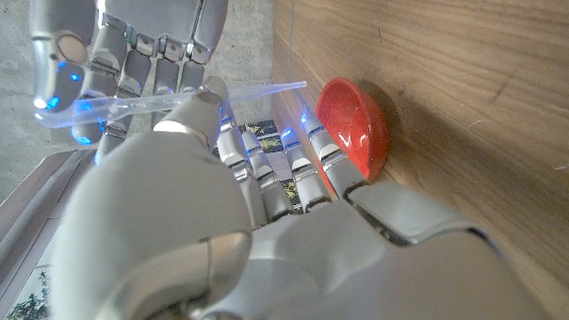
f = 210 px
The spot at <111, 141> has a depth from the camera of 15.5cm.
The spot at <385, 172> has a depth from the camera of 29.7cm.
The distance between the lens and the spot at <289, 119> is 72.9cm.
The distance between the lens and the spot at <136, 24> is 16.4cm.
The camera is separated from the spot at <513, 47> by 15.8cm.
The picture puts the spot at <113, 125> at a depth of 15.7cm.
